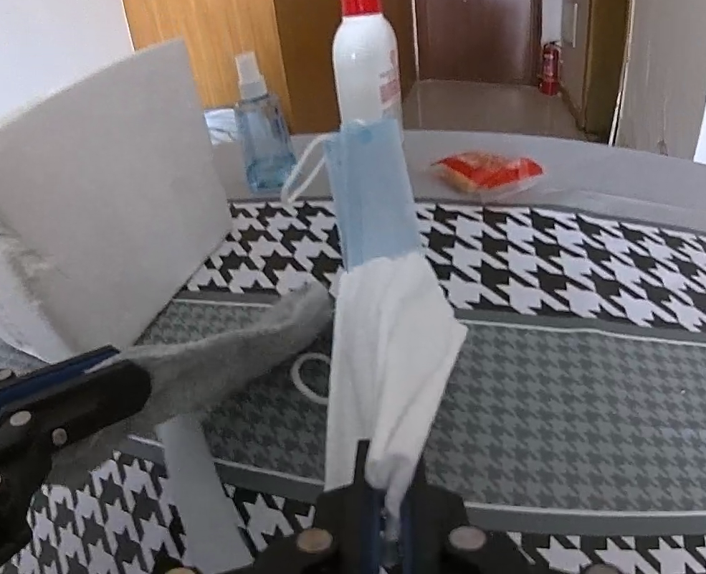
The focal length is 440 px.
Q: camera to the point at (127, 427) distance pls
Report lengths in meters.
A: It's about 0.13 meters away.
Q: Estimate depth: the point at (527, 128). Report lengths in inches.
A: It's about 96 inches away.
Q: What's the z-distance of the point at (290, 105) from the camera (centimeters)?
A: Close to 137 centimeters.
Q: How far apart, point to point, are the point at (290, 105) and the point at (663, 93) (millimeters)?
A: Just about 1280 millimeters.
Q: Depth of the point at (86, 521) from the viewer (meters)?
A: Estimated at 0.16 meters.
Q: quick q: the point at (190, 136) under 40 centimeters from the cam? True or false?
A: true
